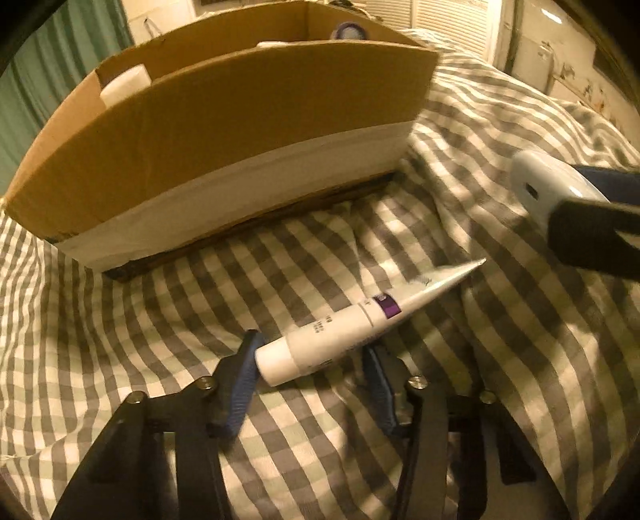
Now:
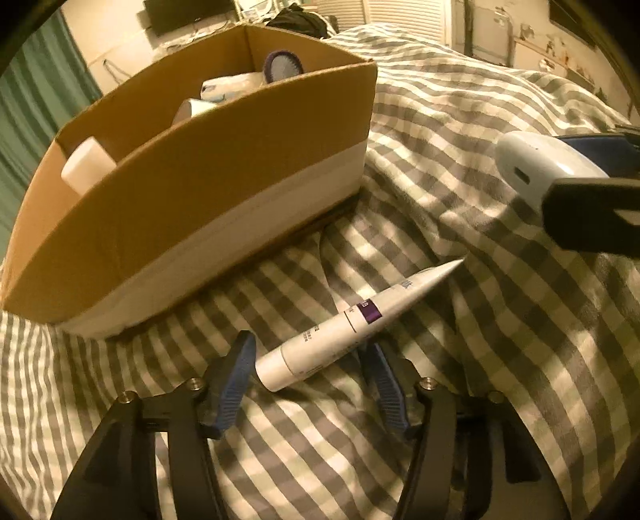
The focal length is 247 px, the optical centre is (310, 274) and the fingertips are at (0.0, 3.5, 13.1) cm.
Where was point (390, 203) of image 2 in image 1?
[424, 187]
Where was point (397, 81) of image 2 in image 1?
[444, 82]
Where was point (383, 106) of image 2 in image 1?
[427, 102]
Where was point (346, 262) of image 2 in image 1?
[374, 233]
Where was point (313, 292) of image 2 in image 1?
[340, 255]
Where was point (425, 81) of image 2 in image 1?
[470, 87]
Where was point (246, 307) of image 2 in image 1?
[265, 260]
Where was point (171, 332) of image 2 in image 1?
[178, 274]
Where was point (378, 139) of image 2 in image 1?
[418, 128]
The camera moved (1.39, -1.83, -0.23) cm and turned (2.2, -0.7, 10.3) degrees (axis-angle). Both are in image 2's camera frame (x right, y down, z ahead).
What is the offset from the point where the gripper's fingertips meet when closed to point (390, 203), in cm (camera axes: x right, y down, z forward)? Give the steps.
Same point in image 1: (424, 187)
Lens distortion: too large to triangulate
Depth ≈ 13.7 cm
Right of the camera ≈ 4.8 cm
Down from the camera ≈ -4.3 cm
From the fingertips = (right, down, depth) - fingertips = (4.8, -4.3, 13.7) - (0.0, 3.5, 13.1) = (4.8, -7.8, 0.6) cm
Would closing now pinch that exact spot? no
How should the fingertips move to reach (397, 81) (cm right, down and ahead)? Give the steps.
Same point in image 1: (444, 82)
Lens distortion: too large to triangulate
Depth ≈ 15.6 cm
Right of the camera ≈ 7.7 cm
Down from the camera ≈ -16.9 cm
From the fingertips = (right, down, depth) - fingertips = (7.7, -16.9, 15.6) - (0.0, 3.5, 13.1) = (7.7, -20.4, 2.5) cm
Would closing now pinch that exact spot? no
